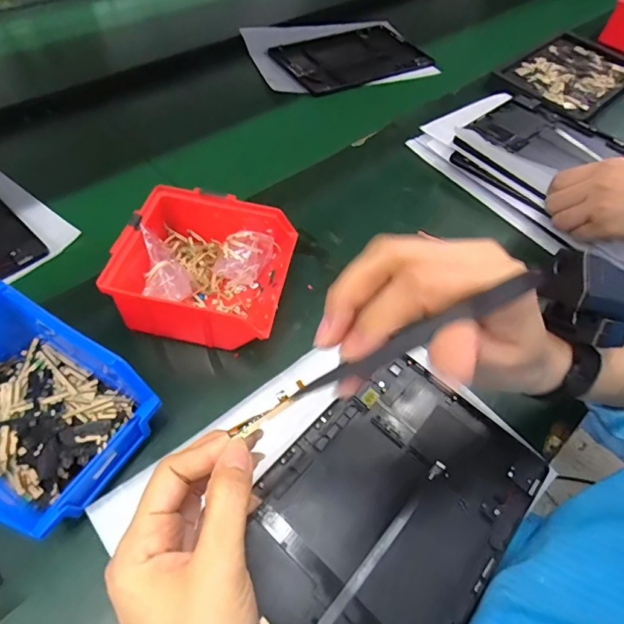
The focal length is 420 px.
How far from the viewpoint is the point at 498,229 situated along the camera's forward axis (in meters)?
0.495

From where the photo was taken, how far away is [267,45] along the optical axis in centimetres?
69.2

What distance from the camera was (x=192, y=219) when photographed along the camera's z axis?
0.402 m

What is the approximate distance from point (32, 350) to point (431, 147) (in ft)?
1.605

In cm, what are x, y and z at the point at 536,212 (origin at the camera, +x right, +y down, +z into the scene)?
(25.2, -11.1, 47.7)

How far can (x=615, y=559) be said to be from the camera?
0.210 meters

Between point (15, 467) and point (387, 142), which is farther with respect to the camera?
point (387, 142)

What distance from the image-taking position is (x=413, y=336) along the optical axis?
172 mm

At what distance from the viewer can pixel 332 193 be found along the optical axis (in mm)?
490

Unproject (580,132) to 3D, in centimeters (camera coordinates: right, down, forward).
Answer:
(33.9, -22.7, 53.6)

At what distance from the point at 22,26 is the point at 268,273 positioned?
871 millimetres

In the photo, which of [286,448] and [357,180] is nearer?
[286,448]

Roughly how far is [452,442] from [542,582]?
0.115m

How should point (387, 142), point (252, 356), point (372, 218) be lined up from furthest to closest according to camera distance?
1. point (387, 142)
2. point (372, 218)
3. point (252, 356)

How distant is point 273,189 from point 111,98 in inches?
12.05

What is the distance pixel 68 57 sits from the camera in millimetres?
911

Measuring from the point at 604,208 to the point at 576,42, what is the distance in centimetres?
52.4

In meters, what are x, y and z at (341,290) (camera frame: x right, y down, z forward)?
(0.013, -0.009, 0.181)

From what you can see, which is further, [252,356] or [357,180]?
[357,180]

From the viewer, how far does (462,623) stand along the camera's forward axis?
268 millimetres

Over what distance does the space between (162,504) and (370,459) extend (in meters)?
0.173

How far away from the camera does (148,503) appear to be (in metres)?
0.190

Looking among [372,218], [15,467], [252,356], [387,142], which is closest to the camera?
[15,467]
